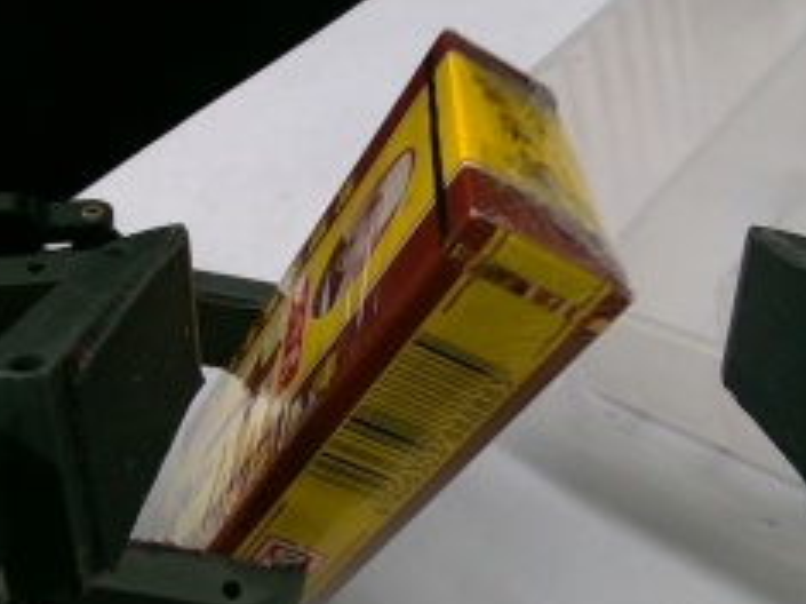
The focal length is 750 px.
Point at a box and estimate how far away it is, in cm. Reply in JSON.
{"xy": [451, 289], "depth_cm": 8.7}
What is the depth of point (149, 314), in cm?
8.2
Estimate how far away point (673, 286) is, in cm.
20.0
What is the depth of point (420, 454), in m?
0.104
